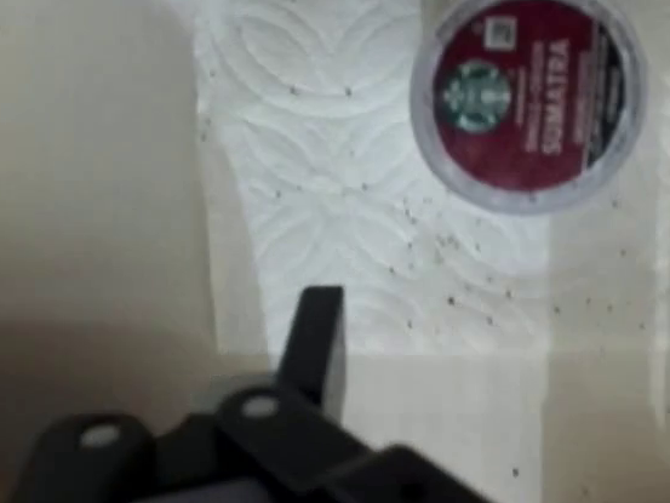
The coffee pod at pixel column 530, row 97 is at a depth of 0.178 meters.
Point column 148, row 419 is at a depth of 0.252 meters.
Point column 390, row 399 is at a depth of 0.248 meters.
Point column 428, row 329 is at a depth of 0.241 meters.
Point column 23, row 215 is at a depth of 0.236 meters.
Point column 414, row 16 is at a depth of 0.217 meters.
